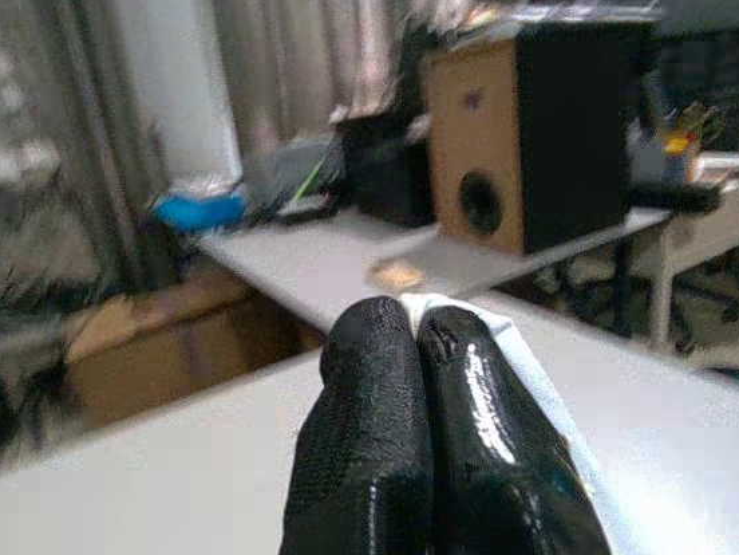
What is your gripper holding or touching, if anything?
My black fingers are closed on a piece of thin white material that looks like cloth or paper.

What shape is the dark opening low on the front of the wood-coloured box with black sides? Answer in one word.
Round

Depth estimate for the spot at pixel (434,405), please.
about 7.0cm

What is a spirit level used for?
Checking whether a surface is level

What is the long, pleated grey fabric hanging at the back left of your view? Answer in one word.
Curtain

